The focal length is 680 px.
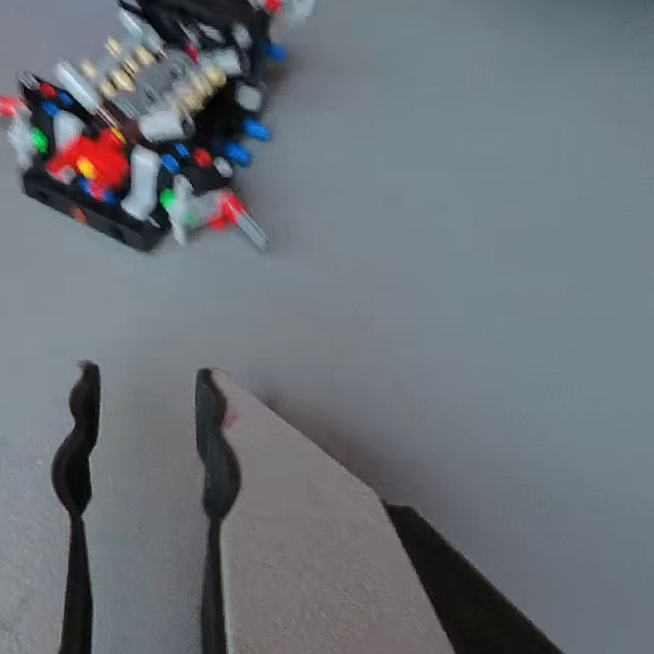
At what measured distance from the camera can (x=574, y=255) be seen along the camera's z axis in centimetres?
28.9

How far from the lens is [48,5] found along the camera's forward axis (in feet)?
1.020

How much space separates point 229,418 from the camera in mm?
113

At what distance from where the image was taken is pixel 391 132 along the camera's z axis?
308 millimetres

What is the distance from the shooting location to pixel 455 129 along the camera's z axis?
1.038 feet

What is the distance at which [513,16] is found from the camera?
0.370 meters
